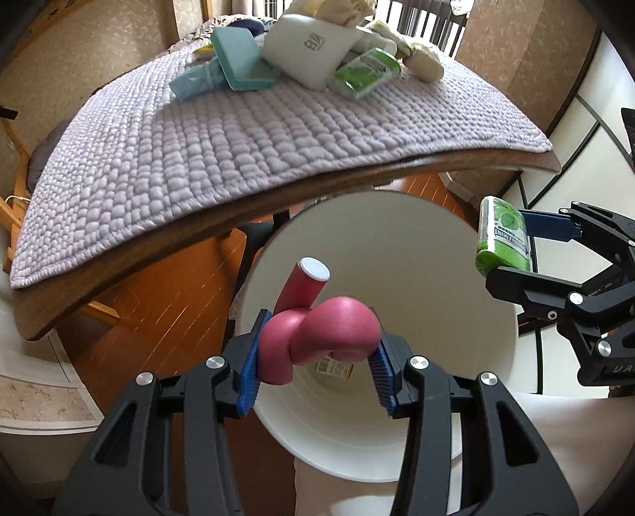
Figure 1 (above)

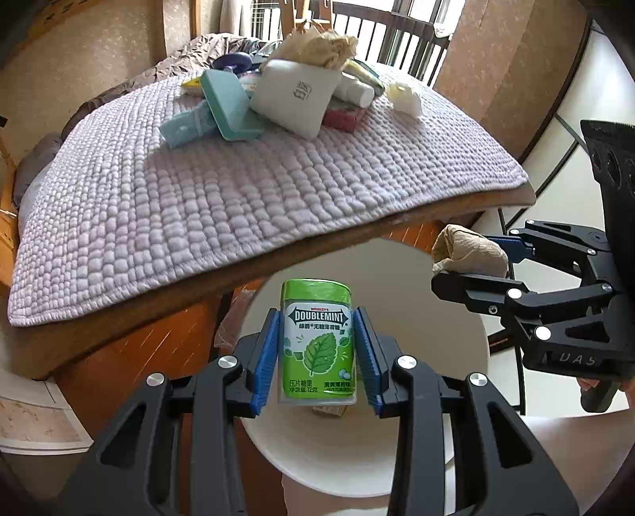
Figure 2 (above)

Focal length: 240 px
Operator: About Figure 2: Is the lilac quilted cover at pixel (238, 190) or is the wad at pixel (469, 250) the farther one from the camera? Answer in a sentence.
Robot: Out of the lilac quilted cover at pixel (238, 190) and the wad at pixel (469, 250), the one further from the camera is the lilac quilted cover.
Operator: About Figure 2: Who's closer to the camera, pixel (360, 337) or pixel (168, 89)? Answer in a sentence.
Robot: Between pixel (360, 337) and pixel (168, 89), the one more in the foreground is pixel (360, 337).
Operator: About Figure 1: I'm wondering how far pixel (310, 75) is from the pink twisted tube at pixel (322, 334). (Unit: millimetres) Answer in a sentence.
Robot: Going straight from the pink twisted tube at pixel (322, 334) to pixel (310, 75) covers 213 mm.
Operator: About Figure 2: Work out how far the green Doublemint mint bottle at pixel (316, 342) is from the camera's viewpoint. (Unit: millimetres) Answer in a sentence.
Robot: The depth of the green Doublemint mint bottle at pixel (316, 342) is 102 mm.
